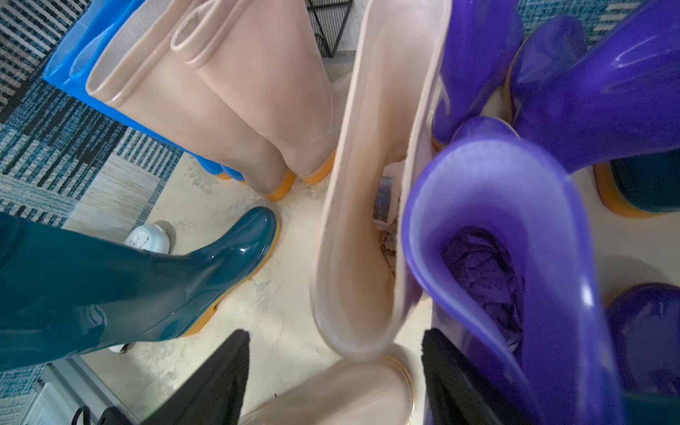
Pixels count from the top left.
Scrolling through this picture from its upper end, which of the beige boot at (246,43) or the tall dark teal rain boot at (90,294) do you come across first?
A) the beige boot
B) the tall dark teal rain boot
=> A)
Gripper's leading side when heading for the beige boot at (246,43), camera view: right or left?
A) left
B) right
=> A)
Suppose a light puff of air blows the tall dark teal rain boot at (90,294) slightly toward the camera's right. Do the tall dark teal rain boot at (90,294) and the beige boot at (246,43) end up further apart or closer together?
A) closer together
B) further apart
=> A)
